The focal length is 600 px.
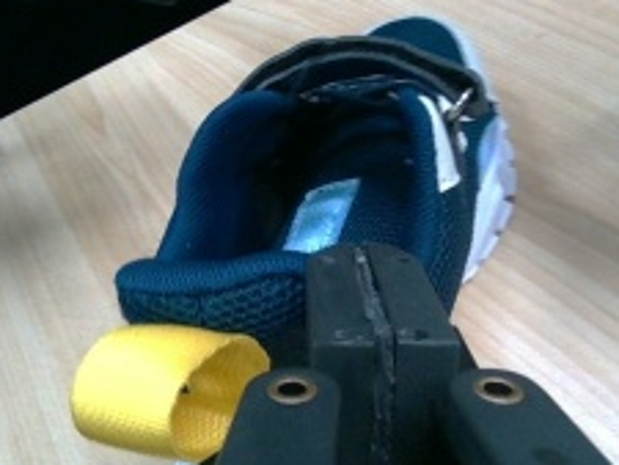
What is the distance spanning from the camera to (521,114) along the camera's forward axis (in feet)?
0.886

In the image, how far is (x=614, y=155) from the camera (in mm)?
242

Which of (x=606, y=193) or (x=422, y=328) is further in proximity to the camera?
(x=606, y=193)

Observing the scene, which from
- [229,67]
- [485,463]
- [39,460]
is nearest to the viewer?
[485,463]

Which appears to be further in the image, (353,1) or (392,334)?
(353,1)

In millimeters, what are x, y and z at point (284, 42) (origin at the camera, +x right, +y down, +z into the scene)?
(-14, -109, 350)

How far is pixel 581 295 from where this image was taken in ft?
0.667

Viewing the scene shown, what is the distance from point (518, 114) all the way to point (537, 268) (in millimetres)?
88

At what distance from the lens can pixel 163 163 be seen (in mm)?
297

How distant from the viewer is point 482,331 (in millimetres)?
201

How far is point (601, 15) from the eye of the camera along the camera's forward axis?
0.308m

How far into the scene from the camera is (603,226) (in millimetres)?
220

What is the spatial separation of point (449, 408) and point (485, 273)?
0.510 ft

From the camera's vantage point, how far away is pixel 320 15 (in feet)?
1.190

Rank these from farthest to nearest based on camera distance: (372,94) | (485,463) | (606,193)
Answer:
(606,193) > (372,94) > (485,463)

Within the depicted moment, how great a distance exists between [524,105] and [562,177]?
4.8 cm

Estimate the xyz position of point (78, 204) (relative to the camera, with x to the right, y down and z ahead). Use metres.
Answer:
(-0.112, -0.013, 0.289)

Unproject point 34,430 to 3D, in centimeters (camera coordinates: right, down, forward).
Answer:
(-9.8, 7.1, 20.9)

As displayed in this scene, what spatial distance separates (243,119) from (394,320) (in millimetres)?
99

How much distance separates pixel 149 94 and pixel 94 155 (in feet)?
0.169

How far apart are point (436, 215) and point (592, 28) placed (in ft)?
0.763

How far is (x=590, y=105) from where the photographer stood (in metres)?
0.265

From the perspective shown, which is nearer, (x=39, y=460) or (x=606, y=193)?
(x=39, y=460)
